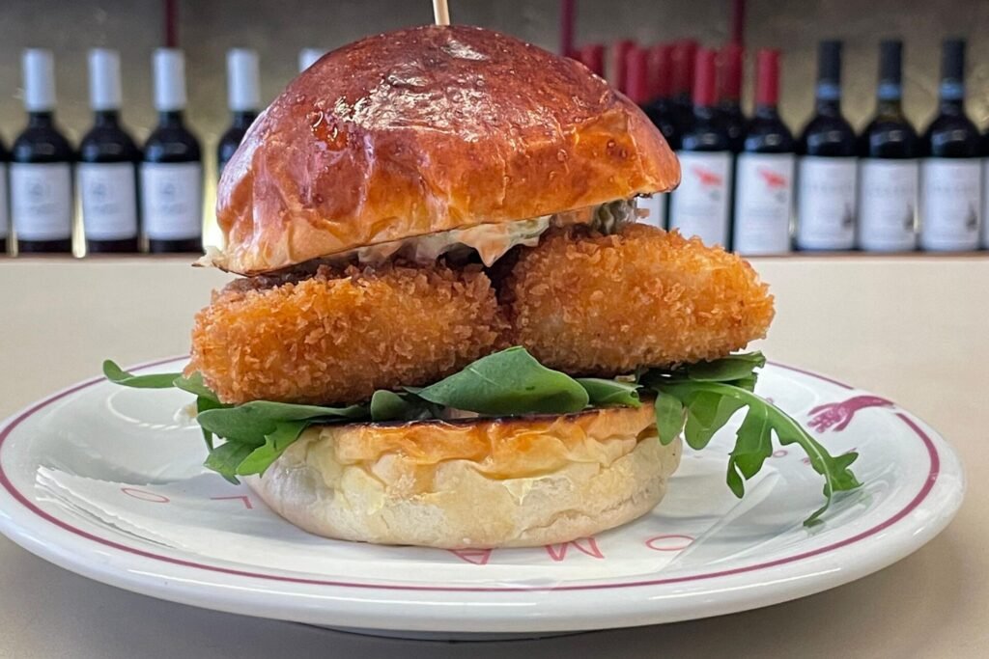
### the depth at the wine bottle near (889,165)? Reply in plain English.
I'd say 7.5 ft.

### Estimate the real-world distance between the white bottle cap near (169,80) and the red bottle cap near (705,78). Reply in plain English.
About 2.4 ft apart.

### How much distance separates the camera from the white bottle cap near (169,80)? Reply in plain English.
I'd say 7.2 ft.

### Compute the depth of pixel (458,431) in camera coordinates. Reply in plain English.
It's 3.9 ft away.

